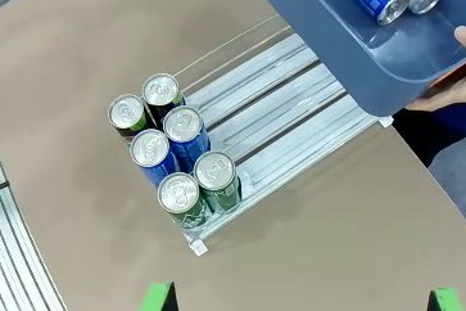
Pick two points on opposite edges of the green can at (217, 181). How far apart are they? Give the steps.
True span ~ 4.6 cm
Opposite edges: (202, 189), (235, 172)
Apparent span = sqrt((235 - 202)**2 + (189 - 172)**2) = 37 px
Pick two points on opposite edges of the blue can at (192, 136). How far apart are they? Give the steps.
True span ~ 4.8 cm
Opposite edges: (171, 144), (206, 131)
Apparent span = sqrt((206 - 171)**2 + (144 - 131)**2) = 37 px
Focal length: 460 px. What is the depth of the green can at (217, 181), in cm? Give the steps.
Depth = focal length * true span / apparent span = 460 * 4.6 / 37 = 57.2 cm
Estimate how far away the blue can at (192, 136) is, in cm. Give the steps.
Depth = focal length * true span / apparent span = 460 * 4.8 / 37 = 59.7 cm
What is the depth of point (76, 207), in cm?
68.6
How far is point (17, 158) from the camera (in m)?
0.709
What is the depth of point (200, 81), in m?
0.767
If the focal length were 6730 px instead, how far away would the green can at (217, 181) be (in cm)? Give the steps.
Depth = focal length * true span / apparent span = 6730 * 4.6 / 37 = 836.7 cm
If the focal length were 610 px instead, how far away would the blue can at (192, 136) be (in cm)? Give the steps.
Depth = focal length * true span / apparent span = 610 * 4.8 / 37 = 79.1 cm
